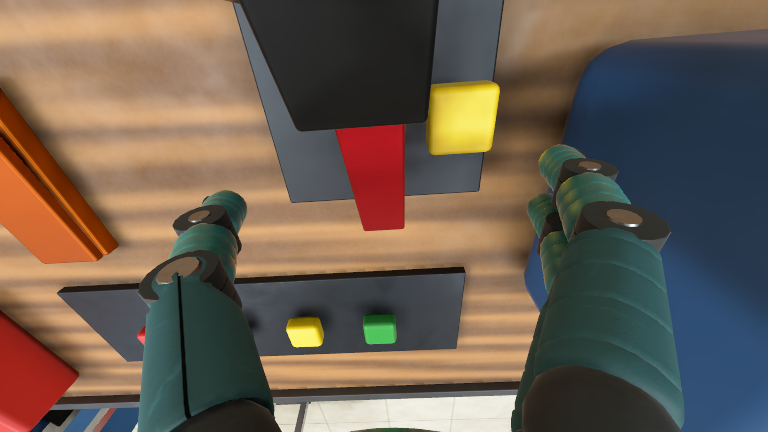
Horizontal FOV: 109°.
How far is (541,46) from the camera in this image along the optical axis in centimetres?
21.6

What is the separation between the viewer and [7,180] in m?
0.245

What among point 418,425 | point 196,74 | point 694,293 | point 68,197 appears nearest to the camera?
point 694,293

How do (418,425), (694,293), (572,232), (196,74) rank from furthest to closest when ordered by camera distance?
(418,425) → (196,74) → (694,293) → (572,232)

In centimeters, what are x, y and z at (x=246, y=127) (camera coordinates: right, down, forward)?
(-12.5, -8.0, 25.0)

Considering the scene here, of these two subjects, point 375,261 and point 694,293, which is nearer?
point 694,293

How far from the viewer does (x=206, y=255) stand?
0.084 meters

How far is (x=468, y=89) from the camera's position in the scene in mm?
146

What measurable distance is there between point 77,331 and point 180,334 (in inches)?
22.36

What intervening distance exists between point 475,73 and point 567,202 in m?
0.132

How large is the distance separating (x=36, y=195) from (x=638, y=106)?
1.578 ft

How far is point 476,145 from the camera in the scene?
6.38 inches

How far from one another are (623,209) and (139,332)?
507 mm

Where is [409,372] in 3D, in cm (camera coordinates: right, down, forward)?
(4.4, 27.0, 47.6)

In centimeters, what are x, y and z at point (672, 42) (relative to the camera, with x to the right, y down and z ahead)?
(16.9, -10.2, 16.2)

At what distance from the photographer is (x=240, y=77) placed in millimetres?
228

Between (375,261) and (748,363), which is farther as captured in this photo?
(375,261)

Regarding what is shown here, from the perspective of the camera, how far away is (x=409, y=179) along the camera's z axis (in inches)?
8.78

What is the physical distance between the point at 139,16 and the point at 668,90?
348 millimetres

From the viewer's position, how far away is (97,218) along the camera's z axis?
301 millimetres

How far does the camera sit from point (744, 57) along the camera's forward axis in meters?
0.121

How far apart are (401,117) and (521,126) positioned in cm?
21.4
